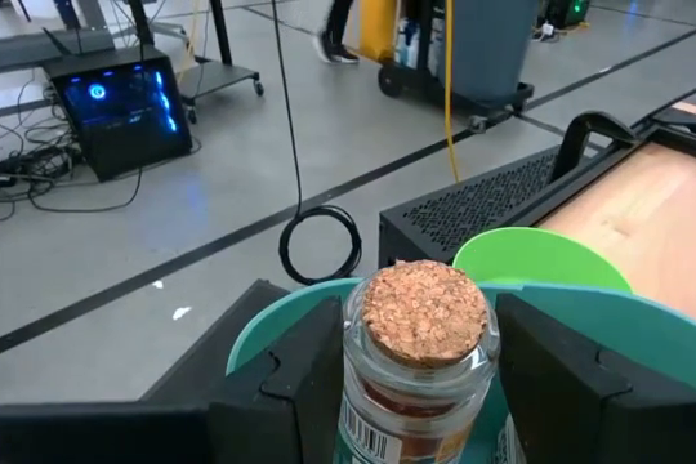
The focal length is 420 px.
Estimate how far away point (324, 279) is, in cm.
147.6
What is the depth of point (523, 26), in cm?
225.7
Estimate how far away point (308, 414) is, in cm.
6.9
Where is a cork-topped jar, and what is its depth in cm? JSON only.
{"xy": [425, 316], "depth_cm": 9.3}
